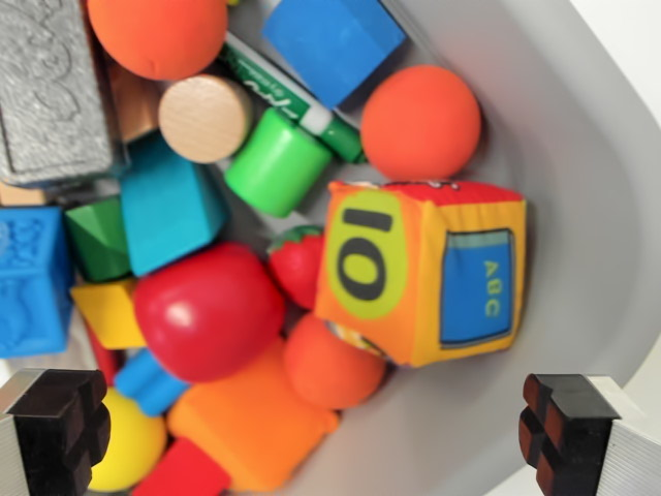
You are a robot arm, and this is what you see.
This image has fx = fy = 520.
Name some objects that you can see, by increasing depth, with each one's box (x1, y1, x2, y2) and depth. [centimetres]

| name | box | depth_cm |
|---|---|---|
| soft fabric alphabet cube | [315, 182, 526, 367] | 22.2 |
| orange ball | [88, 0, 227, 80] | 22.7 |
| blue block | [440, 229, 515, 347] | 23.9 |
| gray metallic box | [0, 0, 124, 186] | 24.2 |
| blue block | [263, 0, 406, 107] | 24.6 |
| blue block | [0, 208, 73, 359] | 24.8 |
| orange ball | [361, 65, 481, 181] | 24.8 |
| red plastic apple | [134, 243, 285, 382] | 26.3 |
| green cylinder block | [225, 109, 333, 217] | 27.3 |
| green marker | [220, 32, 366, 163] | 27.9 |
| blue block | [121, 133, 228, 276] | 27.9 |
| red plastic apple | [269, 225, 323, 310] | 28.6 |
| green cylinder block | [65, 197, 131, 282] | 28.8 |
| orange ball | [284, 313, 386, 409] | 28.8 |
| yellow ball | [90, 389, 167, 492] | 31.7 |
| blue block | [115, 348, 190, 416] | 31.7 |

